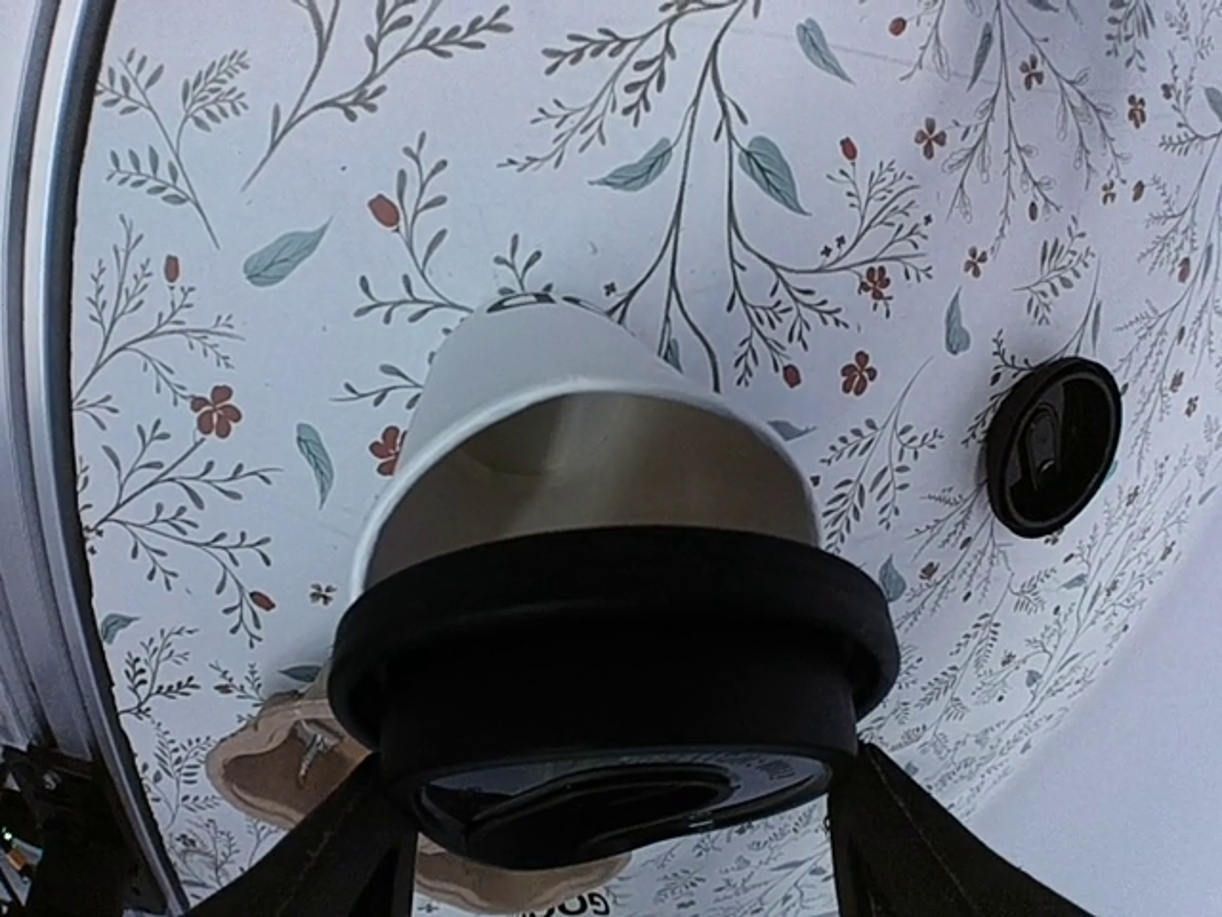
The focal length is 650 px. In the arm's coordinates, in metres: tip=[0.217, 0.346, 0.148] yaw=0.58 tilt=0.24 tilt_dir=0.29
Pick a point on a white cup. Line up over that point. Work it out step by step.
White cup: at (548, 425)
Spot straight below the gripper: (622, 787)
Error right in the picture: about 0.007 m, ignoring height (the point only appears left of the landing spot because of the viewpoint)
Error up in the picture: about 0.009 m
Picture right, in the arm's axes = (cos(yaw), sin(yaw)) = (cos(0.58), sin(0.58)) = (0.836, 0.548)
Picture up, in the arm's axes = (-sin(yaw), cos(yaw)) = (-0.548, 0.836)
Move = error right * picture right + error up * picture up = 0.007 * (0.836, 0.548) + 0.009 * (-0.548, 0.836) = (0.001, 0.011) m
New position = tip + move = (0.217, 0.346) + (0.001, 0.011) = (0.218, 0.357) m
Distance to move = sqrt(0.001^2 + 0.011^2) = 0.011 m
Already lined up (within 0.02 m)? 0.011 < 0.02, so yes
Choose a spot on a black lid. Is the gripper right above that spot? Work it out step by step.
Black lid: at (1054, 430)
Spot straight below the gripper: (622, 787)
Error right in the picture: about 0.248 m
Error up in the picture: about -0.034 m, ignoring height (the point only appears above the landing spot because of the viewpoint)
Picture right, in the arm's axes = (cos(yaw), sin(yaw)) = (cos(0.58), sin(0.58)) = (0.836, 0.548)
Picture up, in the arm's axes = (-sin(yaw), cos(yaw)) = (-0.548, 0.836)
Move = error right * picture right + error up * picture up = 0.248 * (0.836, 0.548) + (-0.034) * (-0.548, 0.836) = (0.226, 0.107) m
New position = tip + move = (0.217, 0.346) + (0.226, 0.107) = (0.443, 0.453) m
Distance to move = sqrt(0.226^2 + 0.107^2) = 0.250 m
Lined up (within 0.02 m)? 0.250 >= 0.02, so no
